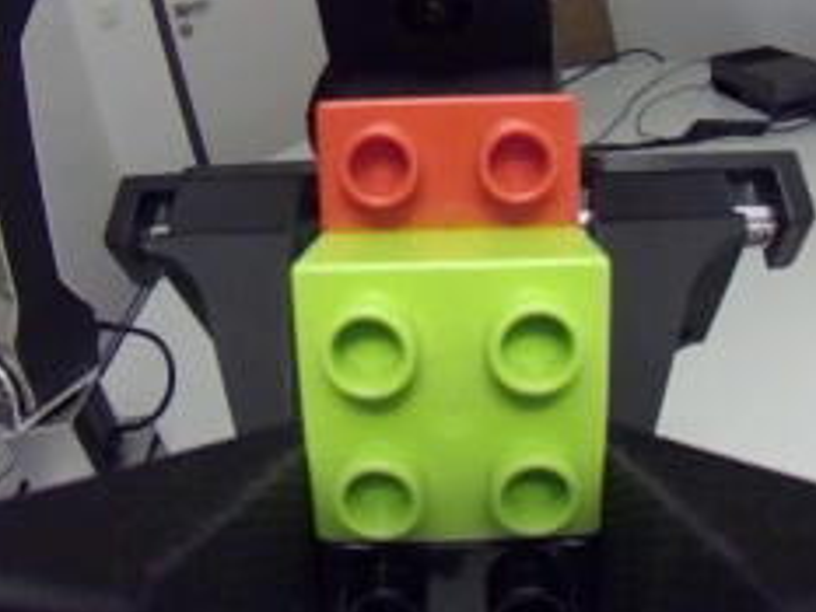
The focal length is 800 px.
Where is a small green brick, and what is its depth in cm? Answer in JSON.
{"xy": [450, 319], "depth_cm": 8.6}
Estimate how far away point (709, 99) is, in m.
1.213
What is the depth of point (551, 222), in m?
0.101
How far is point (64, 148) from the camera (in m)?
2.364
